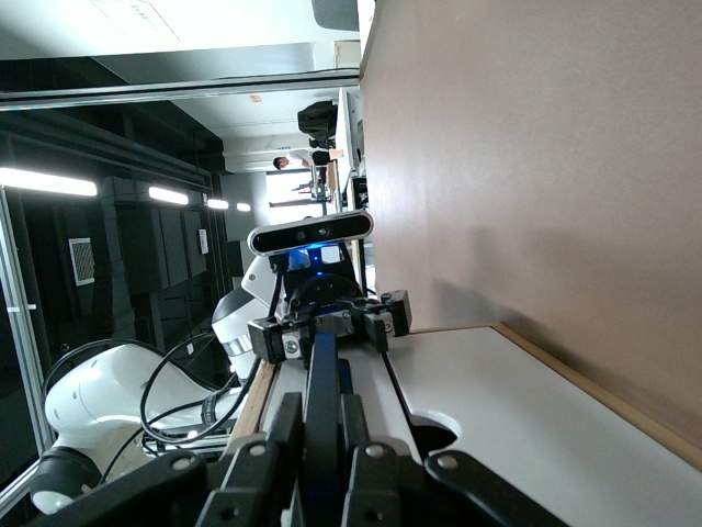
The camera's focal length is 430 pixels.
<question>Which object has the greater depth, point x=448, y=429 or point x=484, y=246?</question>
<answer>Point x=484, y=246.</answer>
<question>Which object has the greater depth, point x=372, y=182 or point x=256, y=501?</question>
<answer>Point x=372, y=182.</answer>
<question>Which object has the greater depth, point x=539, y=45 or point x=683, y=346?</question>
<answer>Point x=539, y=45.</answer>
